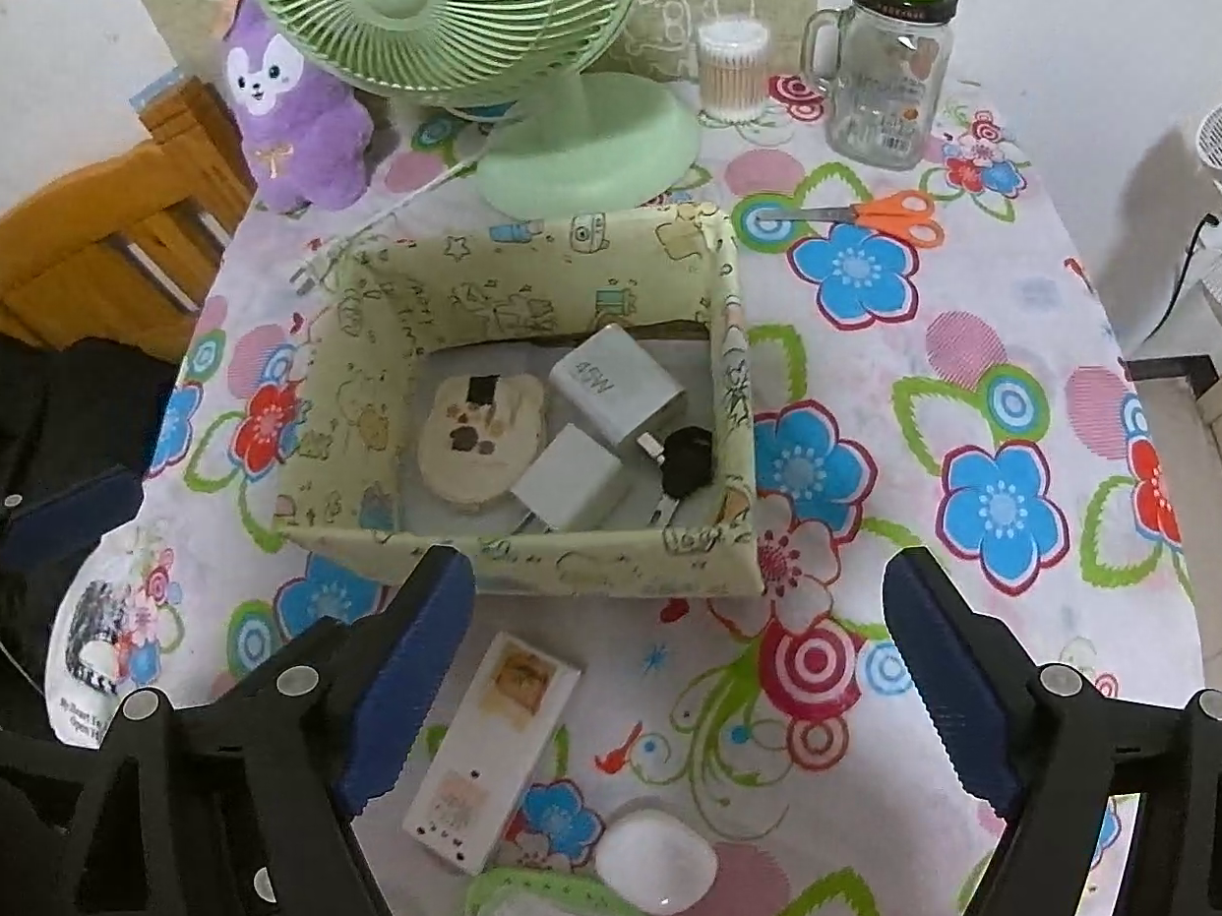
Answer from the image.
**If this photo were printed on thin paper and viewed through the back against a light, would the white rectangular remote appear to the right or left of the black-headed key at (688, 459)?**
Right

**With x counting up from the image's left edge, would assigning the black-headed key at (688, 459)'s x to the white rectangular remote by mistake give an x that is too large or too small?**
Too large

